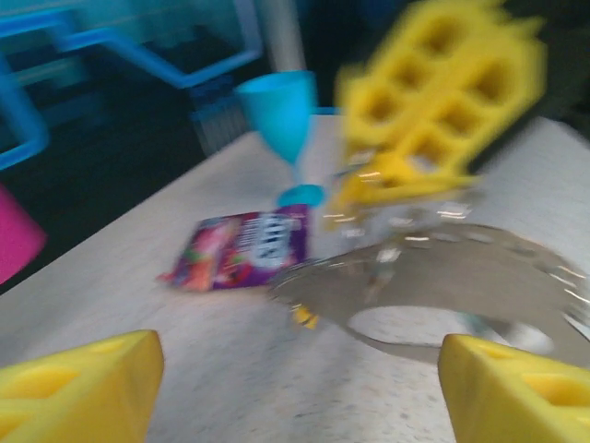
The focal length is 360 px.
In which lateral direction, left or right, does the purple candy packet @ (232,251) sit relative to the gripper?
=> Left, judging by the image.
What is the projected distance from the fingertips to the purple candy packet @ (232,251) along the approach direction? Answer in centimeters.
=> 26.9 cm ahead.
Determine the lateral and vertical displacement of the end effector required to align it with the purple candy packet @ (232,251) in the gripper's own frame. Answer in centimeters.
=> Move 7.5 cm to the left and 13.7 cm down.
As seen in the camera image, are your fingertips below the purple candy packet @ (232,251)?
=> Yes.
